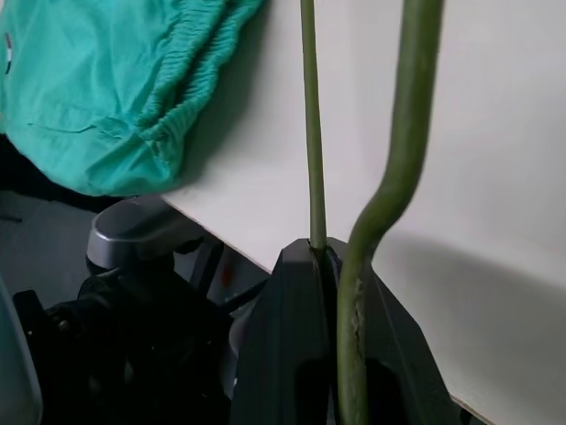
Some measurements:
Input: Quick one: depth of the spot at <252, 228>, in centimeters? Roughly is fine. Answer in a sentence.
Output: From the lens, the spot at <252, 228> is about 17 centimeters away.
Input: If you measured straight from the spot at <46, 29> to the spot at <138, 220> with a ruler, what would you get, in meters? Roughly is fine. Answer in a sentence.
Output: The spot at <138, 220> lies at a distance from the spot at <46, 29> of about 0.22 meters.
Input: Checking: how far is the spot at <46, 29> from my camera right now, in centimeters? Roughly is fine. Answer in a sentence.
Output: The spot at <46, 29> sits 25 centimeters from the camera.
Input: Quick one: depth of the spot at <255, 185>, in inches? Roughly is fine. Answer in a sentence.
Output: Seen from the camera, the spot at <255, 185> lies at a depth of 7 inches.
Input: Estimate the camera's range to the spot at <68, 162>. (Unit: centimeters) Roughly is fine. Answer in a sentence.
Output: The spot at <68, 162> lies at roughly 20 centimeters from the camera.
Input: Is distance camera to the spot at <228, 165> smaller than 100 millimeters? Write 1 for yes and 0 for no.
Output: 0
